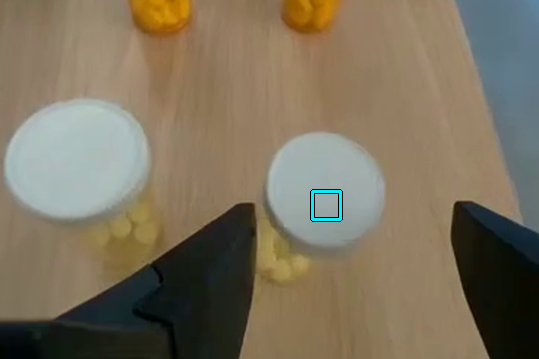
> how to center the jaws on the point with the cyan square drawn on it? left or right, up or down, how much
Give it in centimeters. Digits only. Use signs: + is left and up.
[0.9, 0.9]
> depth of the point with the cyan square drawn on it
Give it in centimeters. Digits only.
9.8
